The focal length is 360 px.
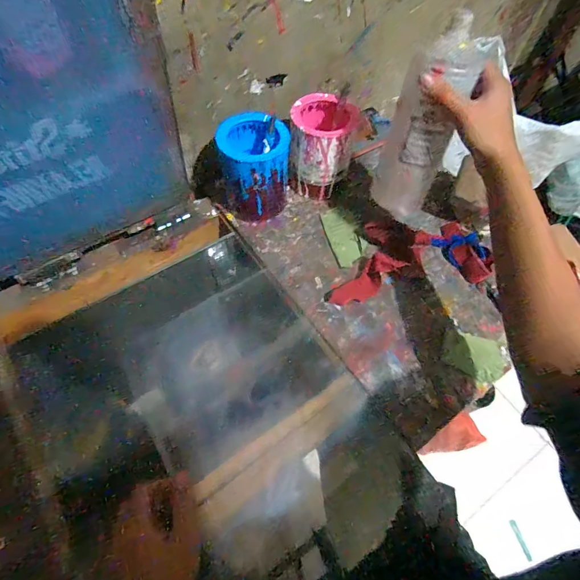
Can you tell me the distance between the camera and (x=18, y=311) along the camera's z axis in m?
0.56

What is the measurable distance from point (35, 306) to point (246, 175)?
1.298 ft

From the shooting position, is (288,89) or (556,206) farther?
(556,206)

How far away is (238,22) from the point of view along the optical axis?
51.9 cm

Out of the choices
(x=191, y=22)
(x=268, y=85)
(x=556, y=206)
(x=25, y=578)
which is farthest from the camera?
(x=556, y=206)

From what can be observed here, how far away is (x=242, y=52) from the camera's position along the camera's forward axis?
55.4 cm

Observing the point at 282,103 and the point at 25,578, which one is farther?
the point at 282,103

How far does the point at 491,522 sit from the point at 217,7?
4.334ft

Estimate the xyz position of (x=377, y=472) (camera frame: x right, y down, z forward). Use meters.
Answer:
(0.108, 0.225, 0.446)

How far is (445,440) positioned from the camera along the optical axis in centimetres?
78.0

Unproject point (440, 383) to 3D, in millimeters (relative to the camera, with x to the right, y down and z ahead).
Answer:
(211, 131, 506)

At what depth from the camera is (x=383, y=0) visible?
0.63m

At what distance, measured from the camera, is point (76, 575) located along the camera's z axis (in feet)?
1.27

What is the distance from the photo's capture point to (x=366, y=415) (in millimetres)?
481

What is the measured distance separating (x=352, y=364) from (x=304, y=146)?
0.35m

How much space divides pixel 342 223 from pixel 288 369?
279mm

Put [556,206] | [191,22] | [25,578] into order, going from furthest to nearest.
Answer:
[556,206] → [191,22] → [25,578]

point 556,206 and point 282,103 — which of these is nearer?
point 282,103

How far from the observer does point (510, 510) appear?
0.98 meters

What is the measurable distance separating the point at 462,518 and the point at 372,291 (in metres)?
0.88

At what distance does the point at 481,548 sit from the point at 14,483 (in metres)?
1.14

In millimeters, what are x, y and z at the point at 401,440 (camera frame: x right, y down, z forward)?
(143, 194, 465)

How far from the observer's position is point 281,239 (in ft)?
2.04
